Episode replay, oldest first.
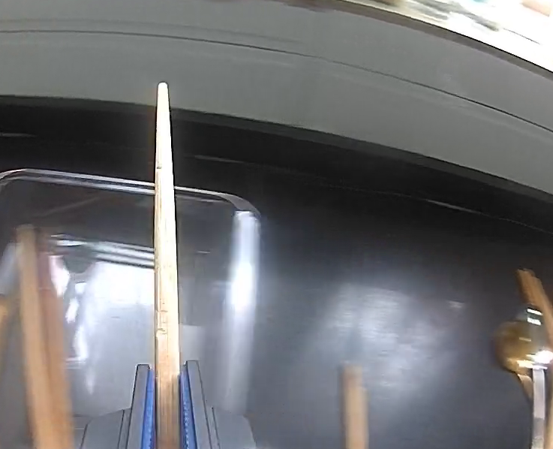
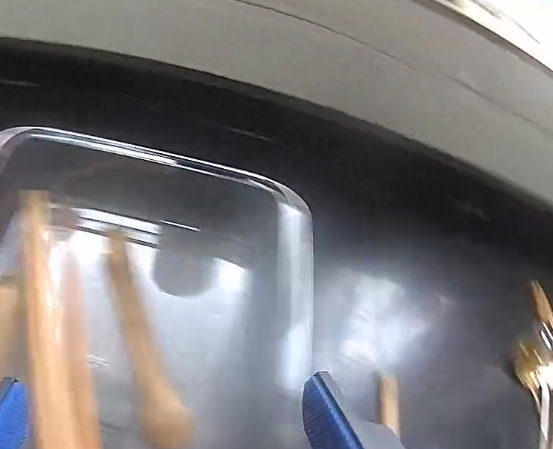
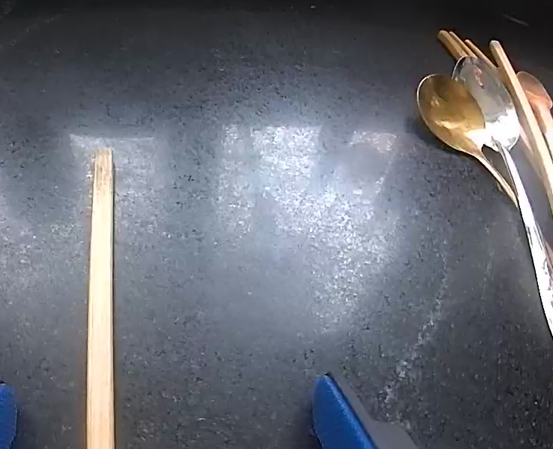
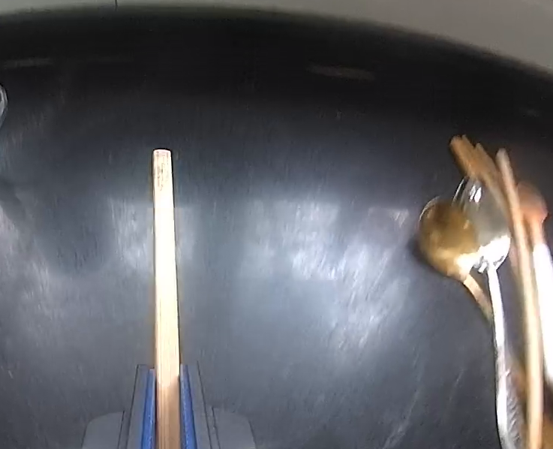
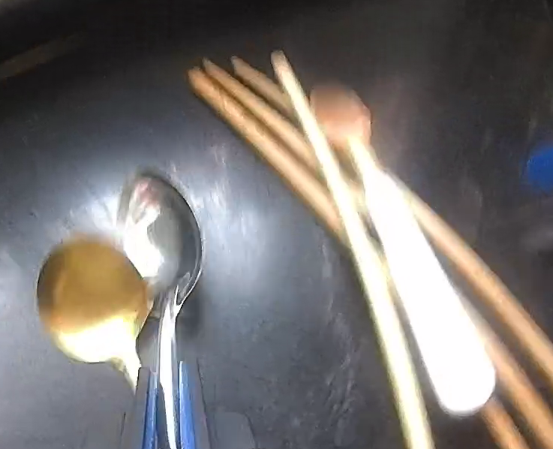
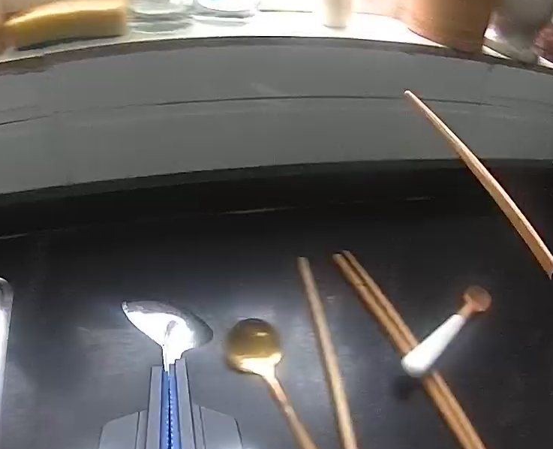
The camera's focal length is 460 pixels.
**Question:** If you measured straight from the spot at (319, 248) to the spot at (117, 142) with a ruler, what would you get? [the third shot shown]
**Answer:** 8.6 cm.

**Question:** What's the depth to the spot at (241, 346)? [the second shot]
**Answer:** 28.0 cm.

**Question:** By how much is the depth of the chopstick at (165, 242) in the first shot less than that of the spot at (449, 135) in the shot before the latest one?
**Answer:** 7.8 cm.

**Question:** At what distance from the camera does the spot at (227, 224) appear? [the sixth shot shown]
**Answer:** 45.1 cm.

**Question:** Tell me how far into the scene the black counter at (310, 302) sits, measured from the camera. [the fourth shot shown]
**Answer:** 21.6 cm.

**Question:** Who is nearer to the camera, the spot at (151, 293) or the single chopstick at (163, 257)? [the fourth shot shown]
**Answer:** The single chopstick at (163, 257).

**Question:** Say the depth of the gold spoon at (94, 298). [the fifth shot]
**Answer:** 13.1 cm.

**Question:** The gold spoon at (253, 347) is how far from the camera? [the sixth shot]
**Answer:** 34.2 cm.

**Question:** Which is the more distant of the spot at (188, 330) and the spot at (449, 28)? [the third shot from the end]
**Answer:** The spot at (449, 28).

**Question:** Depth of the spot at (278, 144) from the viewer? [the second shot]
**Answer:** 41.8 cm.

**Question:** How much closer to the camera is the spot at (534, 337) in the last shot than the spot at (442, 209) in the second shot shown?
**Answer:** 6.2 cm.

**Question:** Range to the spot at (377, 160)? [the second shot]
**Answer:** 43.2 cm.

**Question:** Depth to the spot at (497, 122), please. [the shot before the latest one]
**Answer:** 23.9 cm.

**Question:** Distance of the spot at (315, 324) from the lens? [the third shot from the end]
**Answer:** 20.9 cm.

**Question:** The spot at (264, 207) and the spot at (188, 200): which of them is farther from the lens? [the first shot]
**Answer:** The spot at (264, 207).

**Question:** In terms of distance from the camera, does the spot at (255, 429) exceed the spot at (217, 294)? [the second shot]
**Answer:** No.

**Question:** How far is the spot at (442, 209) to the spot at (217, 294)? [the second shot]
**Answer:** 26.6 cm.

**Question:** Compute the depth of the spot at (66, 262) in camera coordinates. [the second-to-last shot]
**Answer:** 13.0 cm.

